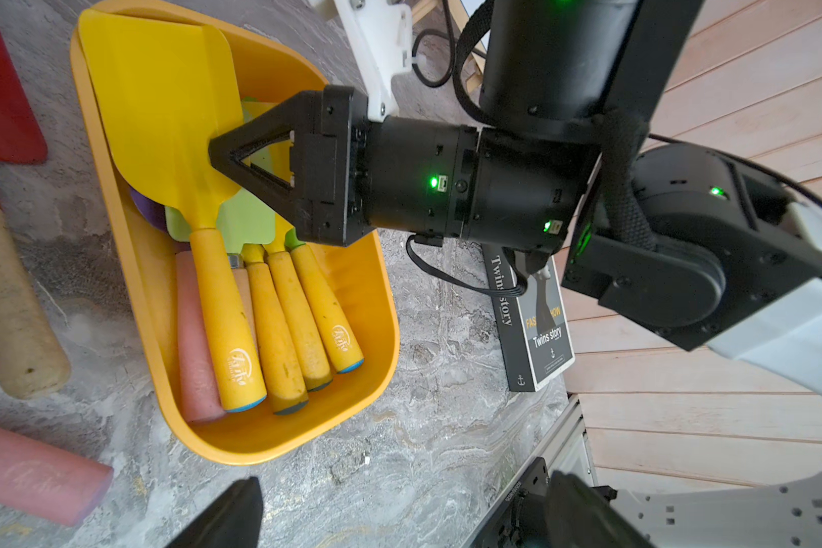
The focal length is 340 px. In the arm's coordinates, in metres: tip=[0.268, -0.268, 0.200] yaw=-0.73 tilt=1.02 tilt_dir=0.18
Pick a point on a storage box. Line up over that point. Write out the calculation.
Storage box: pixel (253, 447)
Going straight down, the gripper lands at: (240, 447)
Error right in the image ~ 0.009 m
Error up in the image ~ -0.001 m
Image right, in the arm's axes = (cos(yaw), sin(yaw)) = (cos(-0.73), sin(-0.73)) = (0.745, -0.667)
Image up, in the arm's axes = (-sin(yaw), cos(yaw)) = (0.667, 0.745)
Move = error right * image right + error up * image up = 0.009 * (0.745, -0.667) + (-0.001) * (0.667, 0.745) = (0.006, -0.007) m
Target = tip + move = (0.268, -0.268) + (0.006, -0.007) = (0.274, -0.275) m
Distance to move = sqrt(0.006**2 + (-0.007)**2) = 0.009 m
Lined up already (within 0.02 m)? 0.009 < 0.02, so yes
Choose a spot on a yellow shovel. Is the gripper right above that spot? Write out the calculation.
Yellow shovel: pixel (160, 91)
Going straight down, the gripper lands at: (240, 447)
Error right in the image ~ -0.064 m
Error up in the image ~ 0.163 m
Image right, in the arm's axes = (cos(yaw), sin(yaw)) = (cos(-0.73), sin(-0.73)) = (0.745, -0.667)
Image up, in the arm's axes = (-sin(yaw), cos(yaw)) = (0.667, 0.745)
Move = error right * image right + error up * image up = -0.064 * (0.745, -0.667) + 0.163 * (0.667, 0.745) = (0.061, 0.164) m
Target = tip + move = (0.268, -0.268) + (0.061, 0.164) = (0.329, -0.104) m
Distance to move = sqrt(0.061**2 + 0.164**2) = 0.175 m
Lined up (within 0.02 m)? 0.175 >= 0.02, so no
